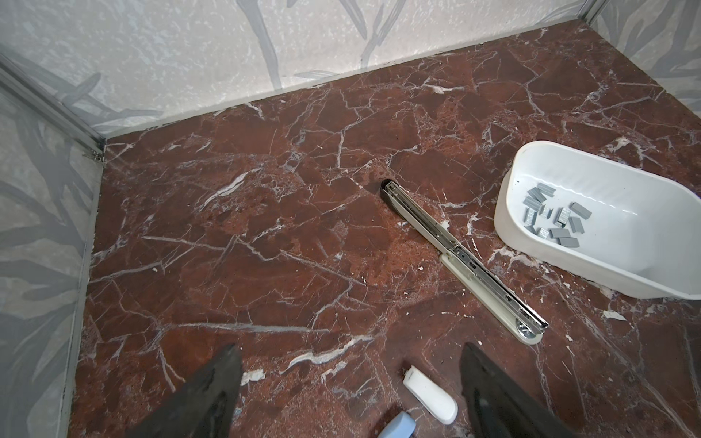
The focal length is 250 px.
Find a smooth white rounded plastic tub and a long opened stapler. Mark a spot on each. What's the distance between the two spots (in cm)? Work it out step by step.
Smooth white rounded plastic tub: at (607, 275), depth: about 31.1 cm
Long opened stapler: at (468, 261), depth: about 34.1 cm
Offset in the image plane: about 16.3 cm
Depth offset = 34.1 - 31.1 = 3.0 cm
Total distance = sqrt(offset in the image plane^2 + depth offset^2) = sqrt(16.3^2 + 3.0^2) = 16.6 cm
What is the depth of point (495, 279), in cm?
32.9
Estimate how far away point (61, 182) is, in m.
0.43
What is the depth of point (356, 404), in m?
0.30
